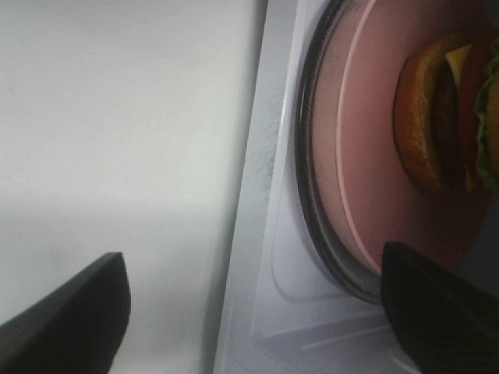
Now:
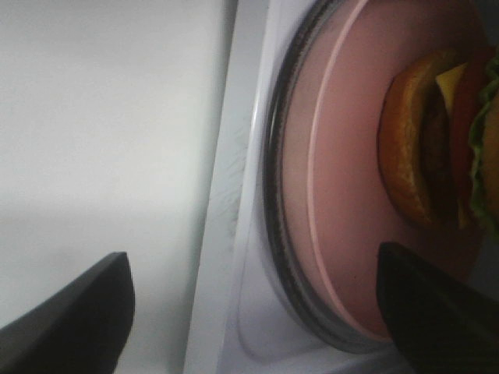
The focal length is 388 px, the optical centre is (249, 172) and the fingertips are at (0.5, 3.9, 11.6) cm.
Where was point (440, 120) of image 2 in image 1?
[449, 92]
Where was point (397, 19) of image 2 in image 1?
[411, 3]
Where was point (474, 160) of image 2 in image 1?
[479, 125]
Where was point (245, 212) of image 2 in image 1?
[278, 169]
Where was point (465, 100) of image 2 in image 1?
[472, 74]
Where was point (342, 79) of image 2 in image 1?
[362, 57]
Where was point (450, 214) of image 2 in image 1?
[458, 180]
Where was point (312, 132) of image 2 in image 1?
[340, 98]
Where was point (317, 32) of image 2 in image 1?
[341, 14]
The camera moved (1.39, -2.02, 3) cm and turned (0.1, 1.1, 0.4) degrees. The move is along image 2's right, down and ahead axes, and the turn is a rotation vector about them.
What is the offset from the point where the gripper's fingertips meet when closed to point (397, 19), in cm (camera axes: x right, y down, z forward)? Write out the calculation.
Match in image 1: (411, 3)
Lens distortion: small, but the shift is too small to rely on once the turn is undone
Depth: about 22.3 cm
Right of the camera = (x - centre x) * depth / focal length = (397 - 249) * 22.3 / 388 = 8.5 cm
Down from the camera = (y - centre y) * depth / focal length = (19 - 172) * 22.3 / 388 = -8.8 cm
Offset = (right, down, depth) - fingertips = (8.5, -8.8, 22.3) - (0.5, 3.9, 11.6) = (8.0, -12.7, 10.7) cm
Would the fingertips close on that exact spot? no
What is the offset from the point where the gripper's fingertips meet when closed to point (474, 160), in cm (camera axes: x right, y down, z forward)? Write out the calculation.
Match in image 1: (479, 125)
Lens distortion: small
Corrected for the turn = (479, 125) rotated by (-0.1, -1.1, -0.4) degrees = (469, 125)
Shift in y = 125 - 160 = -35 px
Pixels from centre = 125 - 172 = -47 px
Depth = (focal length * move down - pixels from centre * move ahead) / shift = (388 * (-2.02) - (-47) * 3) / (-35) = (-783.76 - (-141)) / (-35) = -642.76 / (-35) = 18.4 cm
Right of the camera: about 10.5 cm
Down from the camera: about -0.6 cm
Offset = (right, down, depth) - fingertips = (10.5, -0.6, 18.4) - (0.5, 3.9, 11.6) = (10.0, -4.5, 6.8) cm
Would the fingertips close on that exact spot? no
